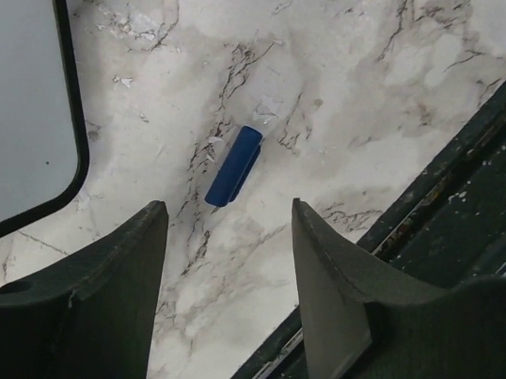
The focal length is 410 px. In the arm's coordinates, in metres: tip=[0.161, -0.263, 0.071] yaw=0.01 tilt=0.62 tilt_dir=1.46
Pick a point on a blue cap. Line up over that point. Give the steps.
Blue cap: at (233, 166)
Going straight down, the gripper lands at: (223, 167)
Error right in the image: about 0.005 m
Error up in the image: about 0.000 m
Image right, in the arm's axes = (cos(yaw), sin(yaw)) = (cos(0.01), sin(0.01)) = (1.000, 0.010)
Image up, in the arm's axes = (-sin(yaw), cos(yaw)) = (-0.010, 1.000)
Move = error right * image right + error up * image up = 0.005 * (1.000, 0.010) + 0.000 * (-0.010, 1.000) = (0.005, 0.000) m
Goal = tip + move = (0.161, -0.263) + (0.005, 0.000) = (0.166, -0.263) m
Distance to move = sqrt(0.005^2 + 0.000^2) = 0.005 m
Lined up before the move (within 0.02 m)? 0.005 < 0.02, so yes
